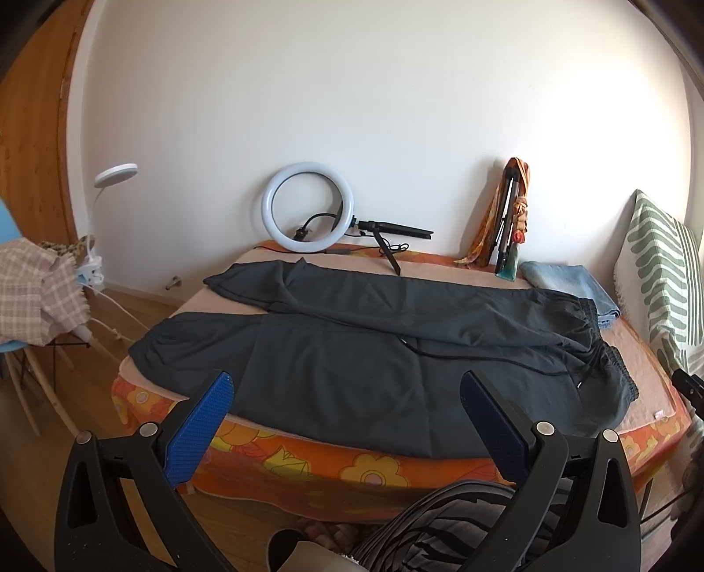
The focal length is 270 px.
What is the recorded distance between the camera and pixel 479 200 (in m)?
0.638

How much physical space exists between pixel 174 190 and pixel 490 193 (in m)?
1.022

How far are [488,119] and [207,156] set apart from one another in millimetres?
836

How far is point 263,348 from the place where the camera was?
344 mm

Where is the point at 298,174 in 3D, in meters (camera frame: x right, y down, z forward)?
(-0.139, -0.324, 0.677)

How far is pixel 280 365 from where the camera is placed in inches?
12.63

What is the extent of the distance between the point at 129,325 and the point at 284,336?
3.236 ft

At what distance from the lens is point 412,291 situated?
50.7 cm

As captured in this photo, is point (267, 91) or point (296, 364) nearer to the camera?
point (296, 364)

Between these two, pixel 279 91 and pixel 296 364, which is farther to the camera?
pixel 279 91

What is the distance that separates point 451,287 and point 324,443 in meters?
0.404

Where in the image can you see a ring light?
(307, 207)

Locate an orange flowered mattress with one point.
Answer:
[308,467]

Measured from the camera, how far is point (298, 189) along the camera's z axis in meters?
0.716

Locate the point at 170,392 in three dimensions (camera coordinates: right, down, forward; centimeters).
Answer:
(-21.9, 12.1, 26.4)

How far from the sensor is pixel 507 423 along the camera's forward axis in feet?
0.222

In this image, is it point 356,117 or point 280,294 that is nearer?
point 280,294

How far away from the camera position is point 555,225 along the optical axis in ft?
1.966

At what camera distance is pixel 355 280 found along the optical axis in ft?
1.757
